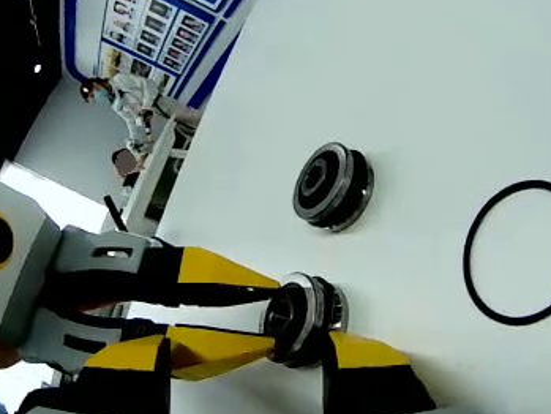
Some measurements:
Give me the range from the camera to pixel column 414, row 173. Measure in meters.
Close to 0.134 m.
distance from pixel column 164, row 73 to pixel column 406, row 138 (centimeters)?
approx 373.8 cm
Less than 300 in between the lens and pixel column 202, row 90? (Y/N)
Y
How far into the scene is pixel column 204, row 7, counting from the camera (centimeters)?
The camera is 243.5 cm from pixel column 204, row 7.
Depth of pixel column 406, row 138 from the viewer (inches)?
5.8 in or so.
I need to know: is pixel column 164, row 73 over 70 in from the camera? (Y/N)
Y
